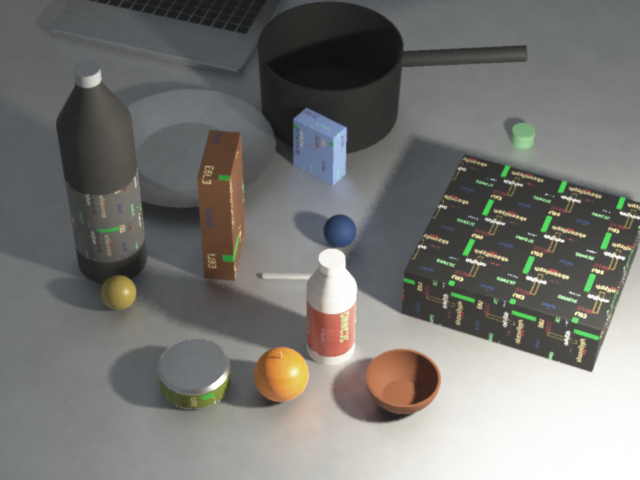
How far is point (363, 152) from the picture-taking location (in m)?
2.030

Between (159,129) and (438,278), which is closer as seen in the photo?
(438,278)

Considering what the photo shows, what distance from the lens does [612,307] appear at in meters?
1.768

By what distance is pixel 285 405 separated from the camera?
5.639 ft

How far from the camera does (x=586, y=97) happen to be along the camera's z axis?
211.6 cm

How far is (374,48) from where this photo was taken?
6.905 ft

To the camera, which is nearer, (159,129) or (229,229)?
(229,229)

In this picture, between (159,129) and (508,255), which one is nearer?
(508,255)

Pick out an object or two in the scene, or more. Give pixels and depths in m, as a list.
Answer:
- pot (344, 62): 2.149 m
- box (221, 204): 1.763 m

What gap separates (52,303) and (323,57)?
0.577 meters

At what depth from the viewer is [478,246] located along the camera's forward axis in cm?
179.4

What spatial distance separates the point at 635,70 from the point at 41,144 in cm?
86.6

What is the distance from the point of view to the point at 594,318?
67.42 inches

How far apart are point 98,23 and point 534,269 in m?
0.823

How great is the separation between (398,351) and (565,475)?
0.240 meters

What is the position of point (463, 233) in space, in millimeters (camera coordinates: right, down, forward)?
(177, -8, 1809)

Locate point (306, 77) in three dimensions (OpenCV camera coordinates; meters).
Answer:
(-0.020, -0.236, 2.137)

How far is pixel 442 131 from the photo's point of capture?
81.17 inches
